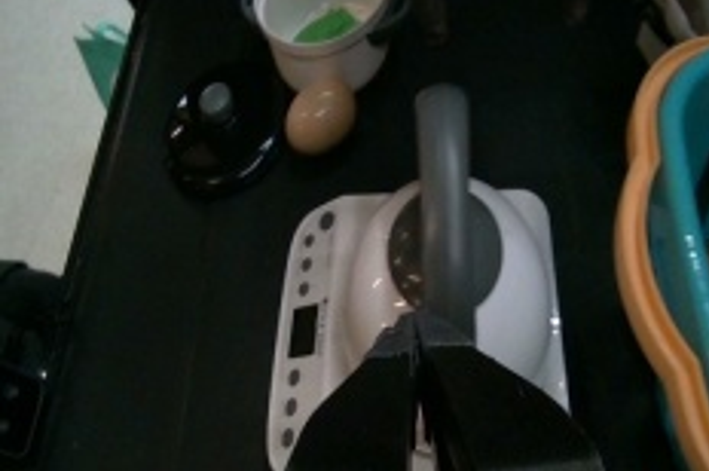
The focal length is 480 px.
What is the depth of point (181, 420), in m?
0.331
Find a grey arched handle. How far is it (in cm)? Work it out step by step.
Position in the image: (441, 111)
Edge pixels: (424, 213), (467, 212)
Apparent size = √((467 − 424)² + (213 − 212)²) = 43 px
Actual size ≈ 1.8 cm
Depth = focal length × actual size ÷ apparent size = 480 × 1.8 ÷ 43 = 20.1 cm
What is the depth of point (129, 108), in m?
0.467
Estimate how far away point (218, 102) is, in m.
0.425
